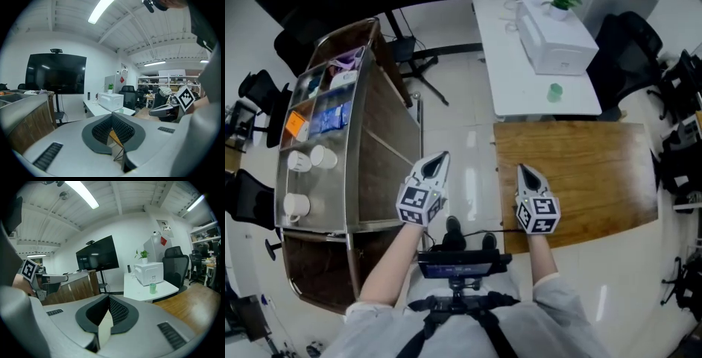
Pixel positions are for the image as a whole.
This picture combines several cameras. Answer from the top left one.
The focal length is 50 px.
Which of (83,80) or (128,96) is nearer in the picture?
(83,80)

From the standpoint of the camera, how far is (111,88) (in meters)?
0.964

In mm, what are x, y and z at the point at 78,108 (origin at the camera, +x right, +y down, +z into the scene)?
(-891, 570, 1277)

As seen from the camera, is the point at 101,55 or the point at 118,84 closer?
the point at 118,84

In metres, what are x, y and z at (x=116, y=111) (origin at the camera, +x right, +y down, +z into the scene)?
(0.092, 0.370, 0.802)

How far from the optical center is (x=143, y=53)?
6.971 ft

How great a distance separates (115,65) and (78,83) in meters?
1.709

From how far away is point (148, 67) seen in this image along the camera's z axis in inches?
125.45

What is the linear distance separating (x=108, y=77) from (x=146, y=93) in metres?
2.612

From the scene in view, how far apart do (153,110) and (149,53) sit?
312.1cm

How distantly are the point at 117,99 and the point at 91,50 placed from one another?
1691mm

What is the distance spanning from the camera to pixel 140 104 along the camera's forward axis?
2546mm

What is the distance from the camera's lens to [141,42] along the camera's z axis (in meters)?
1.424

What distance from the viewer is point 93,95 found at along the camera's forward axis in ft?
5.112

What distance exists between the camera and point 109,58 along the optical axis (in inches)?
73.10

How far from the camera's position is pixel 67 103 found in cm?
109.2

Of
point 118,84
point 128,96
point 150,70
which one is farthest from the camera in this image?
point 150,70
